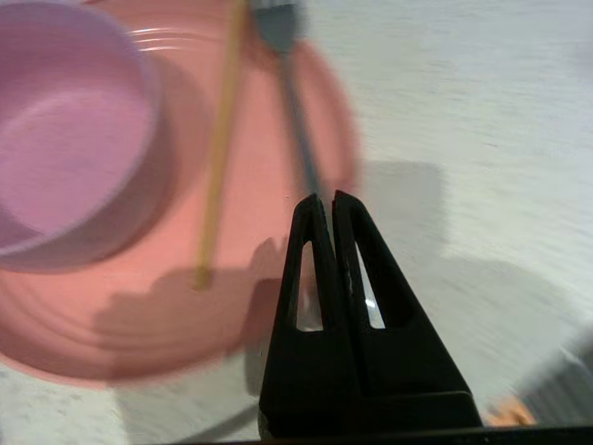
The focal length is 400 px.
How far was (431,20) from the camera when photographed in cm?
23.0

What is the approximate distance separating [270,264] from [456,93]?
0.441 ft

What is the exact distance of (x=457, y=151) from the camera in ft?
0.667

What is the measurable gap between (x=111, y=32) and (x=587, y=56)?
0.246 metres

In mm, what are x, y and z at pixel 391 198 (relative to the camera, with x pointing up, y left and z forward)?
(12, -46, 196)

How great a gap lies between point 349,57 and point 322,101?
0.036 meters

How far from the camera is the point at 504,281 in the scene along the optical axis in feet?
0.591

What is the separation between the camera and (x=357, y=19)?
23.5 centimetres

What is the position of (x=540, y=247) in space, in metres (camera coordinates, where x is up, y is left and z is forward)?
(-0.012, -0.114, 0.185)

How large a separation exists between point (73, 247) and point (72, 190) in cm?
5.5

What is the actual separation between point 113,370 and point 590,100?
10.57 inches

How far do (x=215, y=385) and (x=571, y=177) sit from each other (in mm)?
196

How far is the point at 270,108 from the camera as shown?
8.64 inches

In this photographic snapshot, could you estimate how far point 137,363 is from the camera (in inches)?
6.74

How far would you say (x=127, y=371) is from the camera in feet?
0.547

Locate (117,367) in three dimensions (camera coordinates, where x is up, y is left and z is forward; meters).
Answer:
(-0.061, 0.076, 0.169)

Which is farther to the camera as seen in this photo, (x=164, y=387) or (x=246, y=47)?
(x=246, y=47)

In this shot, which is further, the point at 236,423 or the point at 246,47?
the point at 246,47

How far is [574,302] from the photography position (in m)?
0.177

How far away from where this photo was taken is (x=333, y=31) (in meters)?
0.233
